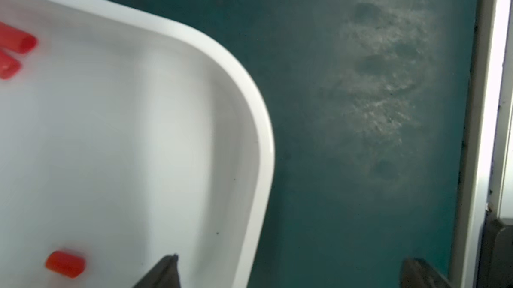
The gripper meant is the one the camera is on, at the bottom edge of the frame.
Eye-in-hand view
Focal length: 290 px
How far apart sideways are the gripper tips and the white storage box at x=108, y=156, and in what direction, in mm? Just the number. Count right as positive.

-111

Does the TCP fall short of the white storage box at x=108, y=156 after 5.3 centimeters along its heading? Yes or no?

yes

